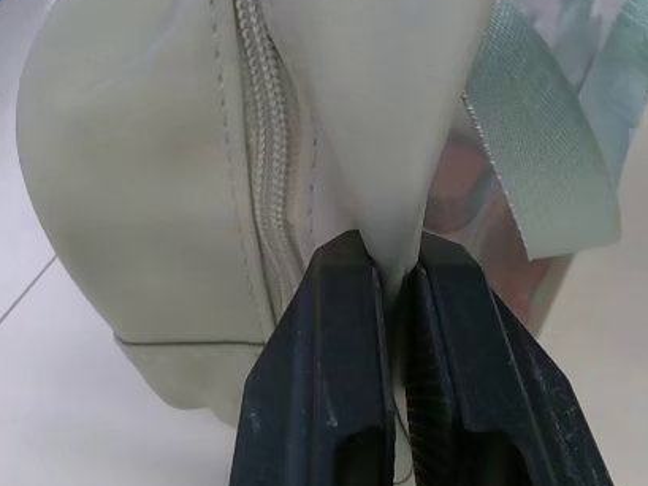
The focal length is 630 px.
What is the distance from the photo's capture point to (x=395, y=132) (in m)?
0.081

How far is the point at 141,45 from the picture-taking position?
107 millimetres

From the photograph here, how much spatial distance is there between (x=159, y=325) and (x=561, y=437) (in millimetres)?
99

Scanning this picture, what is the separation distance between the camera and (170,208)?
11.5 cm

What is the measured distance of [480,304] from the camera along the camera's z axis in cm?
7.2

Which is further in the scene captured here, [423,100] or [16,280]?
[16,280]

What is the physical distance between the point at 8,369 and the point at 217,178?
0.629 ft

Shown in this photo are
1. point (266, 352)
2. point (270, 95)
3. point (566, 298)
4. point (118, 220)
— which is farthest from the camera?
point (566, 298)

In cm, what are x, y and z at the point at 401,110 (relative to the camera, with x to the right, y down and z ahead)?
(1.0, -1.7, 8.0)

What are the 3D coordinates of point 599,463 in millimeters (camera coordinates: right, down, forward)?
(27, 21, 61)

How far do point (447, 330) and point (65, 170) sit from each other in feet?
0.258

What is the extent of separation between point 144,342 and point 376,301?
91mm

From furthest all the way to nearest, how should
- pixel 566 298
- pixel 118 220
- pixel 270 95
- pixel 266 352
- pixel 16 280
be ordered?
pixel 16 280 > pixel 566 298 > pixel 118 220 > pixel 270 95 > pixel 266 352

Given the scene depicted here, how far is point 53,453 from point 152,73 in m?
0.172

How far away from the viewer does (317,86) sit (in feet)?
0.292

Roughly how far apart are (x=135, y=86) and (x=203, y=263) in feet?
0.120

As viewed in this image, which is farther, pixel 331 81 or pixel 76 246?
pixel 76 246

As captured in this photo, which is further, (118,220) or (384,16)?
(118,220)

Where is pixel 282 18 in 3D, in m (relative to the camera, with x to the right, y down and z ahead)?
(-0.006, -0.033, 0.091)

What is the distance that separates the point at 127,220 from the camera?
118 millimetres

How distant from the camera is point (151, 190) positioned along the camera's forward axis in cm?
11.4

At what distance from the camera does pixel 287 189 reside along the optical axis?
4.20 inches

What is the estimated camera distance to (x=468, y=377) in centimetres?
6.5
